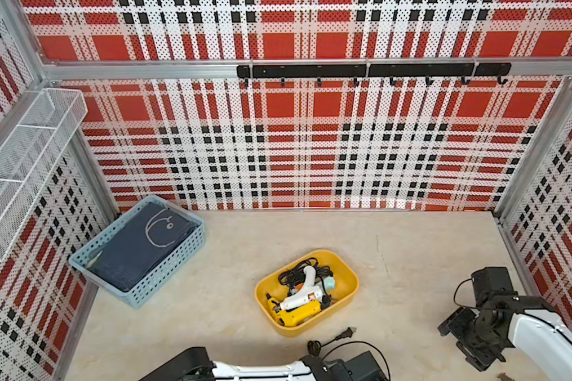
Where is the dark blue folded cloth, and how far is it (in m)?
(155, 229), 1.093 m
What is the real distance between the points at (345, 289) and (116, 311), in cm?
57.4
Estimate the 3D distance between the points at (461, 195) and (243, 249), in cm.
66.8
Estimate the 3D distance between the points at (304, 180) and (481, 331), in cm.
67.9
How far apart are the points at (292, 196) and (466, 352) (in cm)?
68.8
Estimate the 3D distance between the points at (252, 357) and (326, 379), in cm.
38.7
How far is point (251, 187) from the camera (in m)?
1.237
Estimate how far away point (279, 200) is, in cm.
127.6
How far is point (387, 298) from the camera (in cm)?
105.8
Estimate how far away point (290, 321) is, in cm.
97.0
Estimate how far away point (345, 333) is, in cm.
96.5
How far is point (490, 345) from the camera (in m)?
0.742
